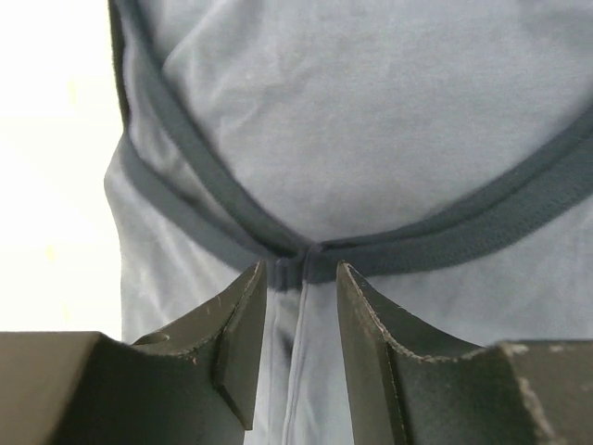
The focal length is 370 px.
proximity winner pixel (113, 290) vs pixel (297, 136) = pixel (297, 136)
proximity winner the cloth at (371, 112) vs pixel (282, 222) = cloth at (371, 112)
proximity winner pixel (555, 304) vs pixel (176, 352) = pixel (176, 352)
